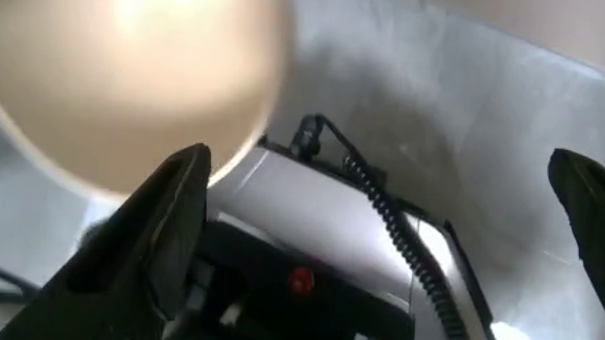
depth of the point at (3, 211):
738 mm.
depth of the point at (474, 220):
642 mm.
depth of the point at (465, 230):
651 mm.
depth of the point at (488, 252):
638 mm.
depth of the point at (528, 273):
623 mm.
